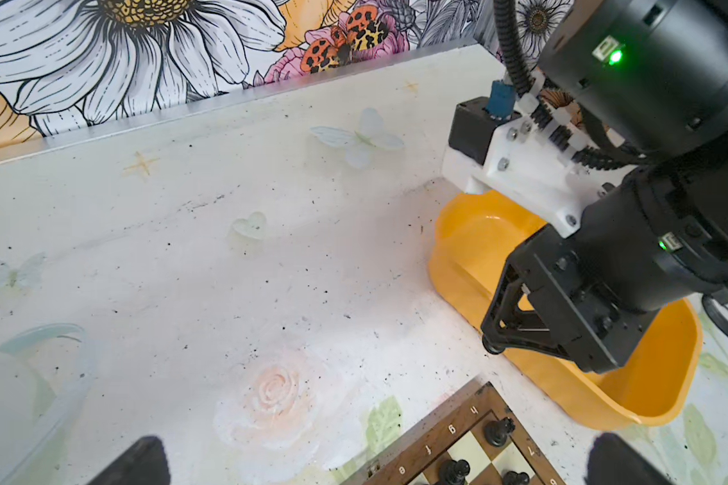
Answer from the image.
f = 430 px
Would cropping away the right half of the photo leave the black chessman @ <500, 429> in it?
(A) yes (B) no
(B)
To push the black chessman @ <500, 429> aside, should the gripper travel along the right or left part of the frame?
(A) right (B) left
(A)
To slide the yellow tray @ <483, 223> away from the centre of the photo, which side of it should I push, right or left?
(A) left (B) right
(A)
